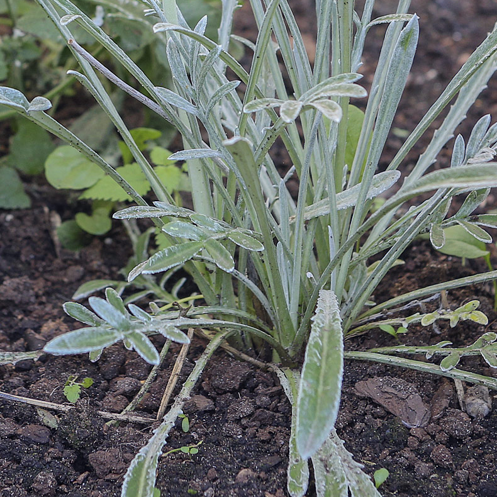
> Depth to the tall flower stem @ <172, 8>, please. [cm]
The depth is 45.7 cm.
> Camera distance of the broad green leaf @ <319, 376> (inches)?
Close to 15.7 in.
